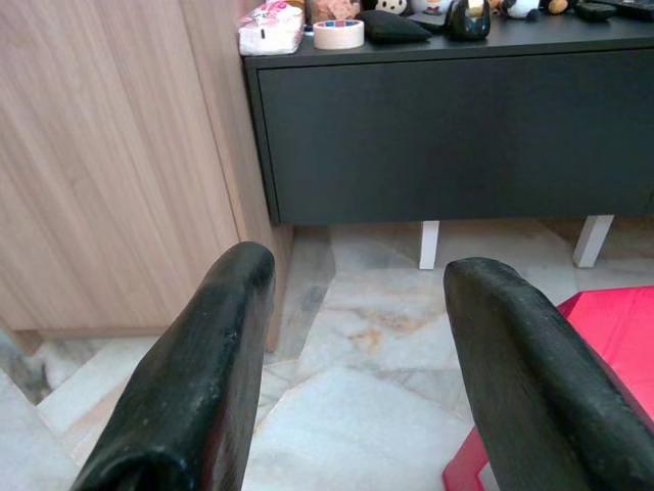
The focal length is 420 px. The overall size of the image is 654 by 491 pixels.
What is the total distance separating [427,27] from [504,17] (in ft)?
0.682

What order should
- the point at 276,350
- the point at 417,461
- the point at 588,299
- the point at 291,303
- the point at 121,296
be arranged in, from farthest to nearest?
the point at 291,303 > the point at 276,350 > the point at 121,296 > the point at 417,461 > the point at 588,299

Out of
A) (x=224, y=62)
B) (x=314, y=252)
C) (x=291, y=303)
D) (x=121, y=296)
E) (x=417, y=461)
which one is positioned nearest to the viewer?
(x=224, y=62)

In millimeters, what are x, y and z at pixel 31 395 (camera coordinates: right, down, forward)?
(-616, 310, 838)

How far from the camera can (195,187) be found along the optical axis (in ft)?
2.171

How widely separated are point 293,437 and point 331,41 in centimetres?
70.7

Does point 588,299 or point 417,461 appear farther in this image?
point 417,461

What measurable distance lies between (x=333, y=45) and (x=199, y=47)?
0.269 m

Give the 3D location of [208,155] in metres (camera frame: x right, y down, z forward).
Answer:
(-0.188, -0.132, 0.628)

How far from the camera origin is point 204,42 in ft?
1.825

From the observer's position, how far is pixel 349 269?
110.6 centimetres

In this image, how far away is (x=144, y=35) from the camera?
0.526m

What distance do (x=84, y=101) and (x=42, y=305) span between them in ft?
1.556

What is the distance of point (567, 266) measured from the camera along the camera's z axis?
41.92 inches

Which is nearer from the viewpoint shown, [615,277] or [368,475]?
[368,475]

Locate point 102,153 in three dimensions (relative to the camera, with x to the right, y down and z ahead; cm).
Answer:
(-35.2, -13.6, 63.0)

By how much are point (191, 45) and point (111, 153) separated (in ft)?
0.715

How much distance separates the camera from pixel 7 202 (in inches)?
27.01

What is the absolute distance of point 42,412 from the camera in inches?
31.72

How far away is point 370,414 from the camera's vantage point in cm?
77.5

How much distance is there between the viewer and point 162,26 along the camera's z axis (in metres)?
0.519

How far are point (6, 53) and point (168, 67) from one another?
21.1 centimetres
